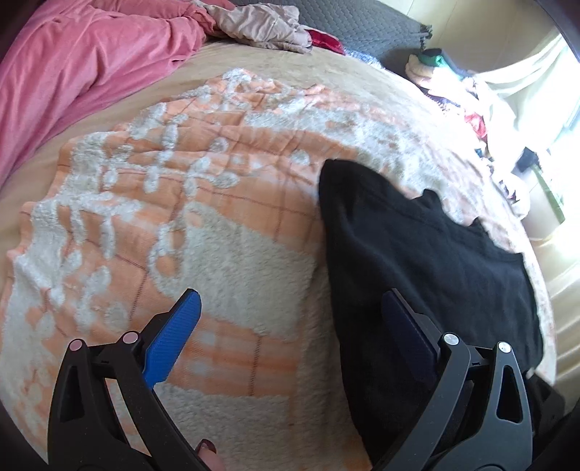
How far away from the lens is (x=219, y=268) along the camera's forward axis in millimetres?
135

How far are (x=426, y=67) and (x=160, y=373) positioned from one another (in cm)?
192.8

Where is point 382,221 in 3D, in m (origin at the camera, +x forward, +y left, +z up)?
(0.161, -0.072, 0.007)

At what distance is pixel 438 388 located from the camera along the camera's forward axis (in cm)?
4.0

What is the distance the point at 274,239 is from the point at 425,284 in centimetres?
11.8

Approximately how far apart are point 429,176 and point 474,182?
0.252 metres

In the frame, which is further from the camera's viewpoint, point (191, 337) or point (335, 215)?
point (335, 215)

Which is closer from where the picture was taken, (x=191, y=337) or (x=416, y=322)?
(x=416, y=322)

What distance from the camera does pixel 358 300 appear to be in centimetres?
12.1

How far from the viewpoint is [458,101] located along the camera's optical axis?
1021 millimetres

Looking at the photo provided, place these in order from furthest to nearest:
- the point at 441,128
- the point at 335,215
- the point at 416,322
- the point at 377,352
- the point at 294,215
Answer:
the point at 441,128, the point at 294,215, the point at 335,215, the point at 377,352, the point at 416,322

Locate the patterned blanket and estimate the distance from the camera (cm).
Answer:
[189,203], 15.1 cm

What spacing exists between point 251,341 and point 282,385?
32 millimetres

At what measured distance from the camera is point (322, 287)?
148 millimetres

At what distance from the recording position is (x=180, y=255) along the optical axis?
13.1 cm

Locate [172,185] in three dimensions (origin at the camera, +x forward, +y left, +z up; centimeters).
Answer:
(15.4, 9.0, 3.5)

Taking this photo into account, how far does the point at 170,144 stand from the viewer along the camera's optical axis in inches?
6.59

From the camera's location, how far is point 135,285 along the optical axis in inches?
4.44
